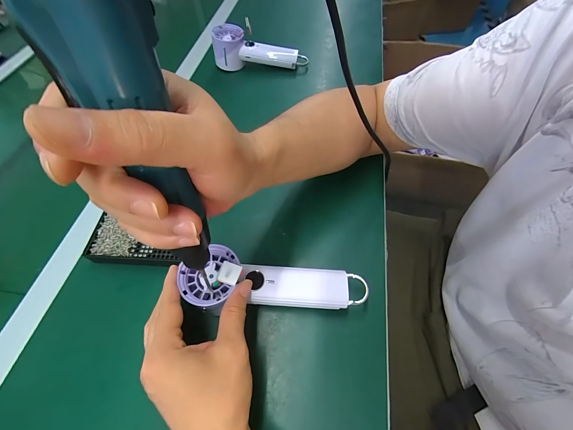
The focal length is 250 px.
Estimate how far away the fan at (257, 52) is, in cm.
51.7
